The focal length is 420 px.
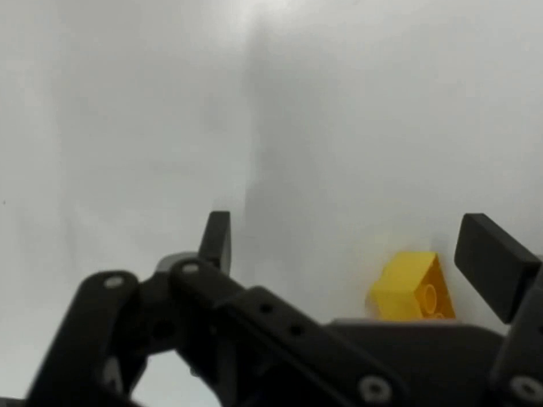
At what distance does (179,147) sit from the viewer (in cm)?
20.3

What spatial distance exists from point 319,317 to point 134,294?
0.480 feet

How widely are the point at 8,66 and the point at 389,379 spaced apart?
0.696 ft

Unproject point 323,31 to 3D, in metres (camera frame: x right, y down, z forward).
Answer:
(0.022, -0.073, 0.179)

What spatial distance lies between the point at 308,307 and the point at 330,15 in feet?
0.475

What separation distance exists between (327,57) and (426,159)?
6.5cm

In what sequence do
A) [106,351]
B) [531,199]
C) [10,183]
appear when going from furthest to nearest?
[10,183], [531,199], [106,351]

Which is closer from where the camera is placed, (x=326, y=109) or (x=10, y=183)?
(x=326, y=109)

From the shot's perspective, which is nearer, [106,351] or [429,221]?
[106,351]

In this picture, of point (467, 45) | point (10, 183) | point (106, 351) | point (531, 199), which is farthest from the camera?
point (10, 183)

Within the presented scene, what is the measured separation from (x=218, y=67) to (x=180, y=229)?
0.276 feet

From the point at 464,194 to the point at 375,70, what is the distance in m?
0.072

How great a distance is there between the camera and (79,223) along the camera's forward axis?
0.731 feet

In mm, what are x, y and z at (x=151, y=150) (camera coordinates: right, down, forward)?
(-59, -26, 205)

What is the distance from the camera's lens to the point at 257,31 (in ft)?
0.595

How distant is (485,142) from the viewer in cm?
18.9

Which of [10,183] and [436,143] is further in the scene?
[10,183]

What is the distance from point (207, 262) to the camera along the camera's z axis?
0.395 ft

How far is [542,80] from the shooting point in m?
0.179

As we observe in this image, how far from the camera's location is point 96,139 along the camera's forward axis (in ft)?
0.673

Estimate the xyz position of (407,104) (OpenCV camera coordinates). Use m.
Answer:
(0.060, -0.044, 0.187)

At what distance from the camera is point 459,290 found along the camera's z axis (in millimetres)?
216

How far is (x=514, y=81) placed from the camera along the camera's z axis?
7.07 inches
